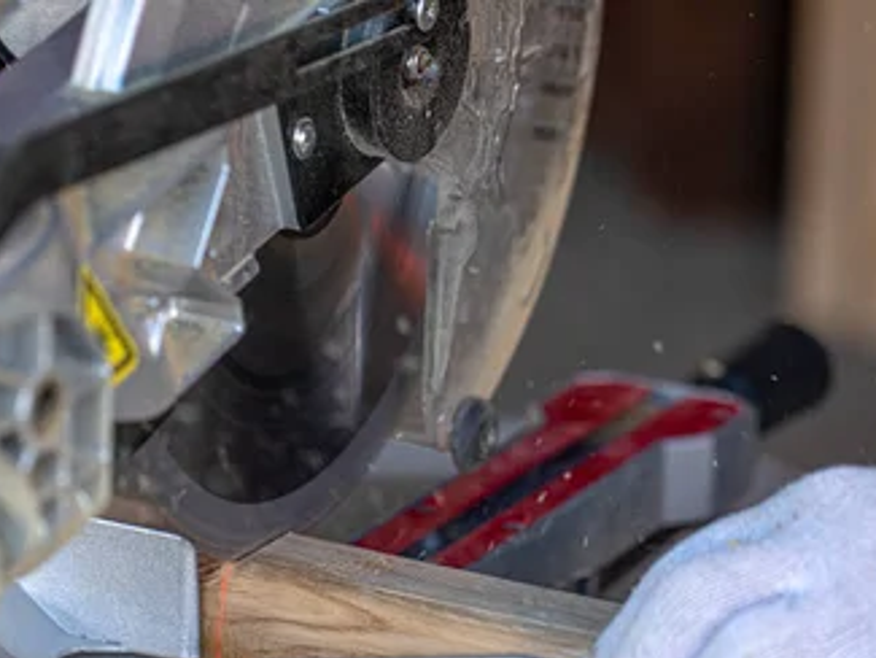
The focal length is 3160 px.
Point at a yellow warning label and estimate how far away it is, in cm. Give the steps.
Location: (106, 327)
Edges: (82, 268), (125, 378)
Size in pixels = √((125 - 82)² + (378 - 268)²) = 118 px
Physical size ≈ 4.3 cm
Distance = focal length × physical size / size in pixels = 3160 × 4.3 / 118 = 115.2 cm
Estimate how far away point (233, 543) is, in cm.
140.2
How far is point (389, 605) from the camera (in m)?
1.380
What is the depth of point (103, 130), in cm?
108.5
